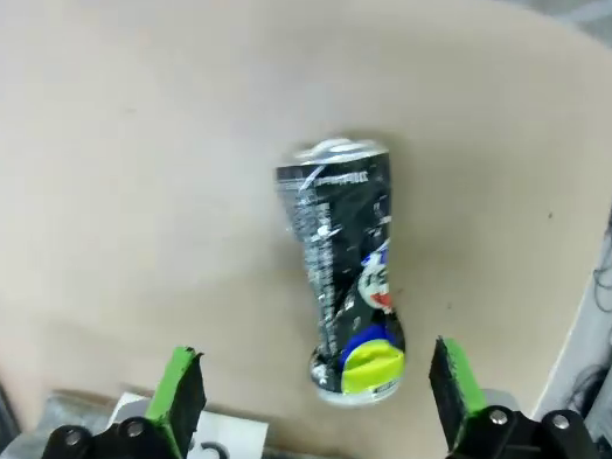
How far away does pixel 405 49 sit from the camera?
8.46 inches

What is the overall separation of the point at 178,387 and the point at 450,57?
0.685 ft

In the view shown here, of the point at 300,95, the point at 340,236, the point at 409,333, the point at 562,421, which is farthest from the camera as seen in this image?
the point at 409,333

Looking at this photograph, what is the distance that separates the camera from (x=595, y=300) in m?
1.09

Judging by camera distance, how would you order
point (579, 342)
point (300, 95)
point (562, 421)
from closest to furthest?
point (562, 421) < point (300, 95) < point (579, 342)

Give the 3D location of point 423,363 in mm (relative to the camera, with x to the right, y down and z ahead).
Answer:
(76, 87, 259)

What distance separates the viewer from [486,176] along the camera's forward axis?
0.23 meters

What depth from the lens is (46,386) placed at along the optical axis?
0.29 metres

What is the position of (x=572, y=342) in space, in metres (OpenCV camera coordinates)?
(0.851, 0.355, 1.134)

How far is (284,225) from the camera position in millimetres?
244

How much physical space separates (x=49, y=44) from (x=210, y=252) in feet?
0.59

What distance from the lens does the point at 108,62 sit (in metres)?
0.23

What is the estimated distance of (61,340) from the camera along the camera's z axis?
28.1 cm

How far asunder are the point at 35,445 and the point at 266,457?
169 millimetres

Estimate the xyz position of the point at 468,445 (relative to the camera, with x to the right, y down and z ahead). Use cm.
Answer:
(3.8, 5.0, 8.4)

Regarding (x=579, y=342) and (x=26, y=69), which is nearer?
(x=26, y=69)

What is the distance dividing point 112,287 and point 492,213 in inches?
9.67

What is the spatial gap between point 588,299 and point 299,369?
1209 millimetres

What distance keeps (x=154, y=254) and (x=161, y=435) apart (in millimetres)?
179

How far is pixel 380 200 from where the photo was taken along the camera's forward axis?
188mm

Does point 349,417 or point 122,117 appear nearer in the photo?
point 122,117

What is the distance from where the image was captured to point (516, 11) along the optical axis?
202 millimetres

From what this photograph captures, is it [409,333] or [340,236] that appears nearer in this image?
[340,236]
